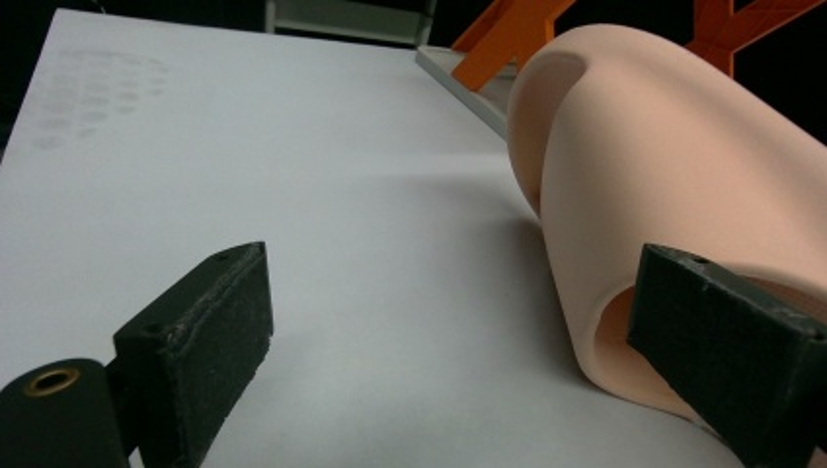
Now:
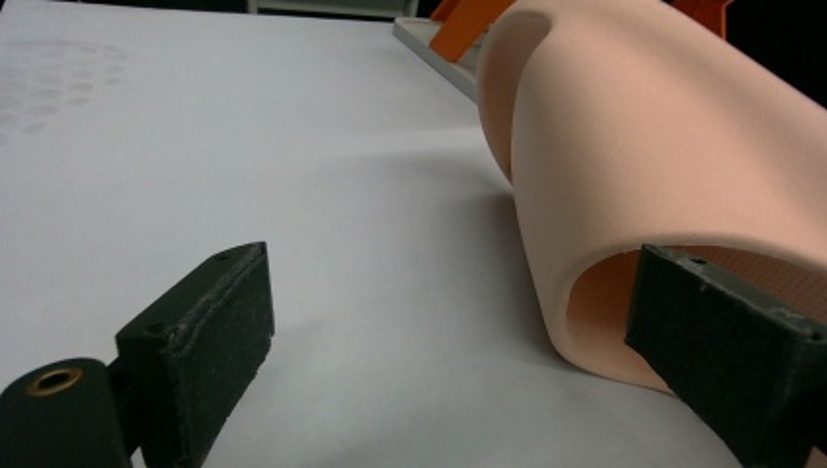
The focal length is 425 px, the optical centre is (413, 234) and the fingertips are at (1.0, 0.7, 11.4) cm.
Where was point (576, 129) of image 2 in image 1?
[610, 163]
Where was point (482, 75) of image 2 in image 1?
[514, 108]
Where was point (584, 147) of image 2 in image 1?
[617, 179]
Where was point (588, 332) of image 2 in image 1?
[612, 353]
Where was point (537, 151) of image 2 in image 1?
[570, 181]
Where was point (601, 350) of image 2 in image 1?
[624, 371]
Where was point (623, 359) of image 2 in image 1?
[646, 382]
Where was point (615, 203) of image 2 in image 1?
[649, 233]
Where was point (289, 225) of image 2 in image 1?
[304, 236]
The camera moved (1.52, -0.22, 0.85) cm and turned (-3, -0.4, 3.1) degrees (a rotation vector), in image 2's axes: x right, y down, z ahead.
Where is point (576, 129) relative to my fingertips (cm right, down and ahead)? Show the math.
Match in image 1: (610, 163)
Lens distortion: small
Without the rotation = (610, 163) rotated by (3, 0.4, -3.1) degrees = (611, 129)
Shift in x = 611 − 576 = 35 px
Pixels from centre = 611 − 413 = 198 px
Depth = (focal length × move right − pixels from centre × move ahead) ÷ shift = (425 × 1.52 − 198 × 0.85) ÷ 35 = (646 − 168.3) ÷ 35 = 477.7 ÷ 35 = 13.6 cm
Right of the camera = (x − centre x) × depth ÷ focal length = (576 − 413) × 13.6 ÷ 425 = 5.2 cm
Down from the camera = (y − centre y) × depth ÷ focal length = (129 − 234) × 13.6 ÷ 425 = -3.4 cm
Offset = (right, down, depth) − fingertips = (5.2, -3.4, 13.6) − (1.0, 0.7, 11.4) = (4.2, -4.1, 2.2) cm
Between the fingers? no
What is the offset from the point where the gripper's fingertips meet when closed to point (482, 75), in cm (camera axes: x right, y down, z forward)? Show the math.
Match in image 1: (514, 108)
Lens distortion: small
Without the rotation = (514, 108) rotated by (3, 0.4, -3.1) degrees = (511, 78)
Shift in x = 511 − 482 = 29 px
Pixels from centre = 511 − 413 = 98 px
Depth = (focal length × move right − pixels from centre × move ahead) ÷ shift = (425 × 1.52 − 98 × 0.85) ÷ 29 = (646 − 83.3) ÷ 29 = 562.7 ÷ 29 = 19.4 cm
Right of the camera = (x − centre x) × depth ÷ focal length = (482 − 413) × 19.4 ÷ 425 = 3.1 cm
Down from the camera = (y − centre y) × depth ÷ focal length = (75 − 234) × 19.4 ÷ 425 = -7.3 cm
Offset = (right, down, depth) − fingertips = (3.1, -7.3, 19.4) − (1.0, 0.7, 11.4) = (2.1, -8.0, 8.0) cm
Between the fingers? no
